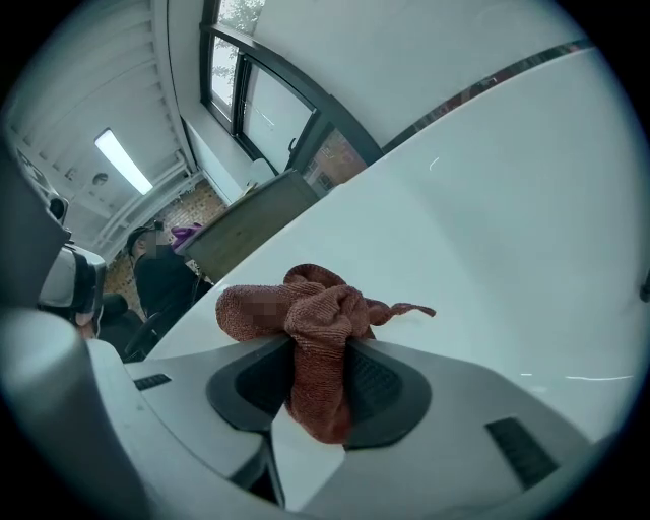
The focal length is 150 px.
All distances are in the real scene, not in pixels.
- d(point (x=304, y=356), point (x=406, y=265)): 16 centimetres
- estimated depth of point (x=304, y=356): 9 centimetres
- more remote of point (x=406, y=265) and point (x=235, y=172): Point (x=235, y=172)
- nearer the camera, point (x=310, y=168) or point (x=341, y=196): Point (x=341, y=196)
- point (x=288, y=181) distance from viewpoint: 50 centimetres
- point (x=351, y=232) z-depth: 17 centimetres
